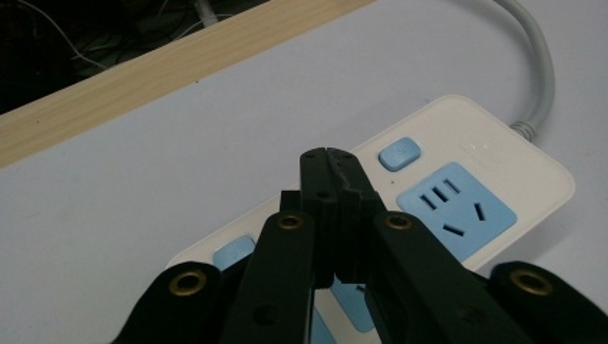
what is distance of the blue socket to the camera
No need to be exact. 12 centimeters
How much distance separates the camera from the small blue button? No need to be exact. 14 centimeters
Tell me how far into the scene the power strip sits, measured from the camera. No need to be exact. 13 centimeters
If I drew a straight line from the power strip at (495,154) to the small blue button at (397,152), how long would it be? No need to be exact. 4 centimeters
